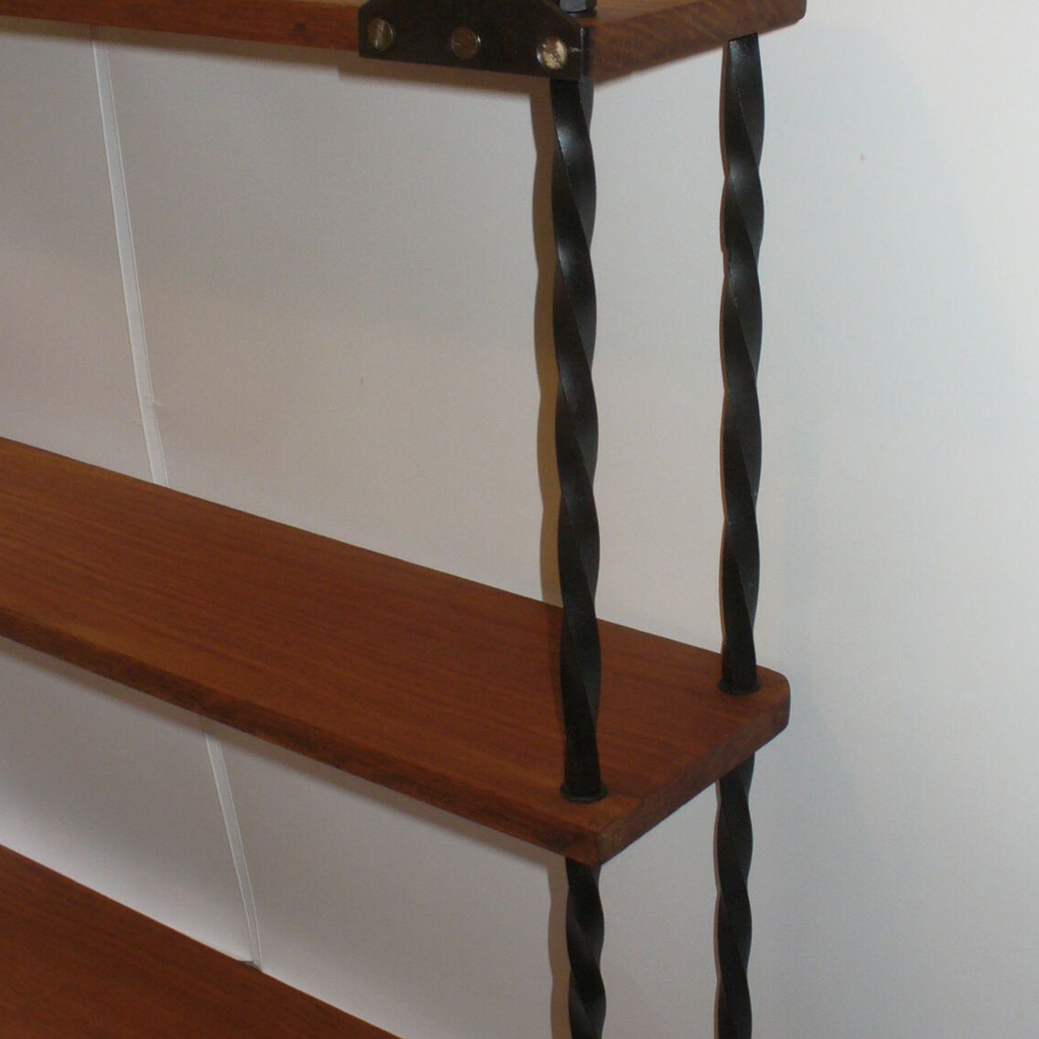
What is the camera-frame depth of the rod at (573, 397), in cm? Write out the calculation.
Edges: (573, 80), (577, 800)
Real size across the view ≈ 28.8 cm
Apparent size = √((577 - 573)² + (800 - 80)²) = 720 px
Focal length ≈ 1990 px
Depth = focal length × real size / apparent size = 1990 × 28.8 / 720 = 79.6 cm
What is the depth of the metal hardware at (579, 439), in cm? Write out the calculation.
Edges: (570, 77), (584, 801)
Real size across the view ≈ 29.0 cm
Apparent size = √((584 - 570)² + (801 - 77)²) = 724 px
Depth = focal length × real size / apparent size = 1990 × 29.0 / 724 = 79.7 cm
